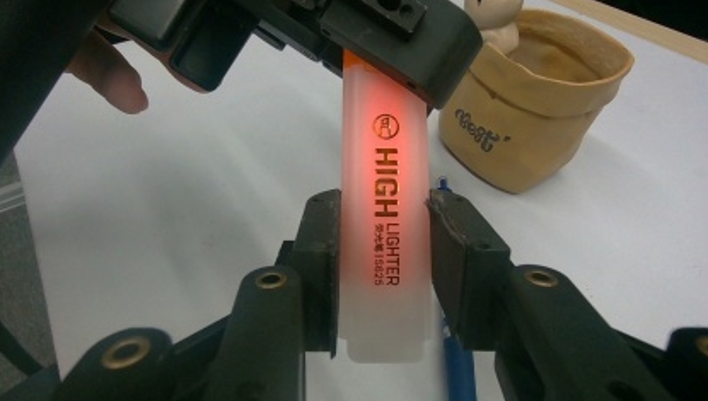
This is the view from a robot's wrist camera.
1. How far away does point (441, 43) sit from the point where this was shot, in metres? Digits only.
0.078
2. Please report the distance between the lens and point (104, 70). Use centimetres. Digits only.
14.2
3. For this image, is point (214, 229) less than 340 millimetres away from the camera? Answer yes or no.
Yes
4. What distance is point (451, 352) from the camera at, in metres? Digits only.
0.156
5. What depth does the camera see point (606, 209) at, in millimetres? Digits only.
216
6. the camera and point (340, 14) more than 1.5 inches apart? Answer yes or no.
Yes
